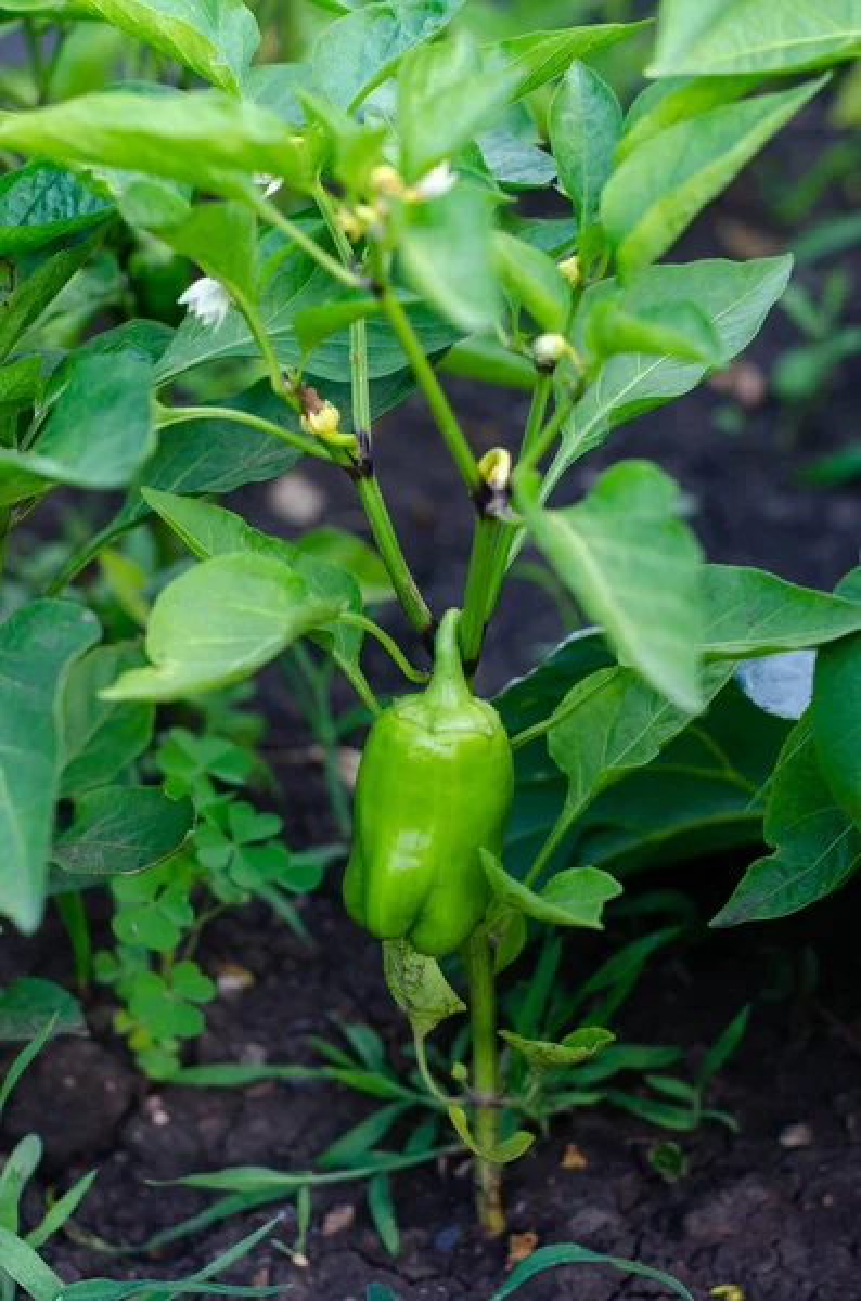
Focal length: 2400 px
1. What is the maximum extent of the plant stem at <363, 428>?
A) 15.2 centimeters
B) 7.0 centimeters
A
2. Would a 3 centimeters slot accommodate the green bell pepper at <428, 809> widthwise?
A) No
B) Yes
A
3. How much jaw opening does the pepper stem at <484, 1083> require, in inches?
0.3 inches
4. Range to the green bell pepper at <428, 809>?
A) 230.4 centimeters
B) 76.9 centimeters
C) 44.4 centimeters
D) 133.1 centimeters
B
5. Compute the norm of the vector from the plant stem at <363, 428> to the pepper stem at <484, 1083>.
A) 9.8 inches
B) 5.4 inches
A
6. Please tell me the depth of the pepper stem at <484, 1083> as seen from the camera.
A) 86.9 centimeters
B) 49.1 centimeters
A
